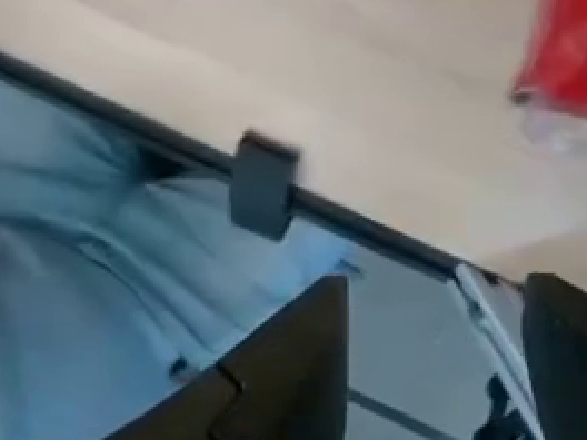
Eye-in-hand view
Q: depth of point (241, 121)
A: 11.5 inches.
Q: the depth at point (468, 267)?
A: 11.9 inches.
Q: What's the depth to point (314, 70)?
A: 10.1 inches.
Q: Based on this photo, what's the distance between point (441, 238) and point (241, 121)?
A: 3.8 inches.
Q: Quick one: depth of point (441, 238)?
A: 11.7 inches.
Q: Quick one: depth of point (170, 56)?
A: 11.0 inches.
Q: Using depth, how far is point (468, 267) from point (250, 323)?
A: 21.3 inches.
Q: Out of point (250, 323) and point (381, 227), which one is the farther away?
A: Point (250, 323).
